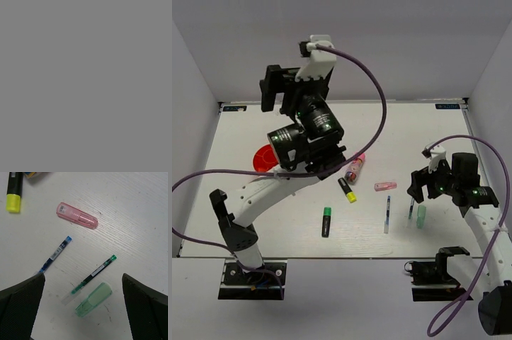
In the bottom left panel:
The distance between the lens and the pale-green cap at 93,299 is 0.272 m.
The pale-green cap at 93,299 is approximately 0.025 m in width.
The true width of the pink eraser at 77,215 is 0.026 m.
The true length of the pink eraser at 77,215, not its pixel size, is 0.088 m.
The estimate for the length of the pale-green cap at 93,299 is 0.086 m.
